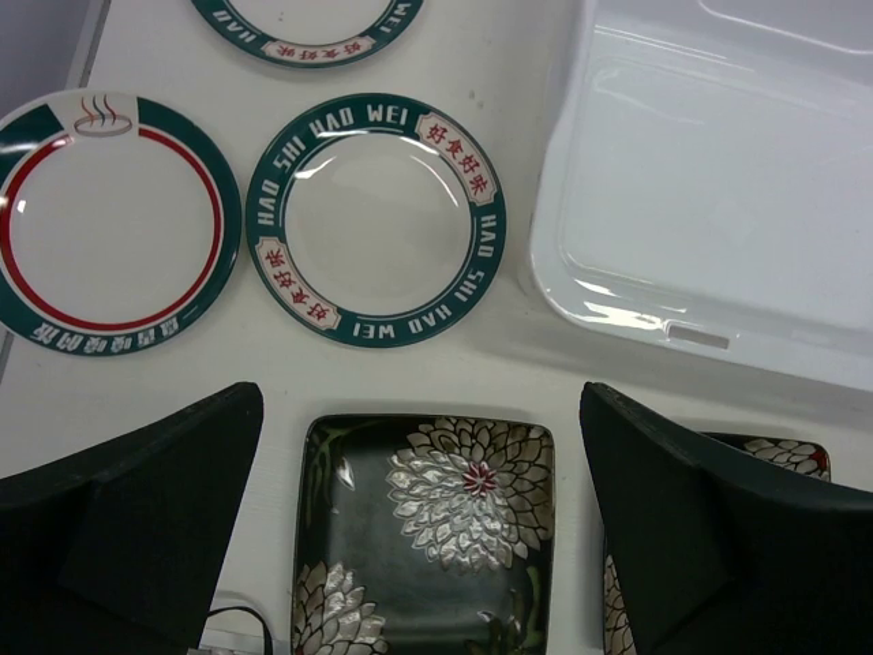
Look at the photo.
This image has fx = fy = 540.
Is advancing the gripper 200 millimetres enough to take its fingertips past the round plate at column 377, row 210? Yes or no?
no

When the square black flowered plate at column 423, row 558 is moved to the round plate at column 377, row 210, is the motion up or down in the image?
up

What's the horizontal direction, as seen in this image, that the round plate at column 377, row 210 should be moved to line up with the gripper?
right

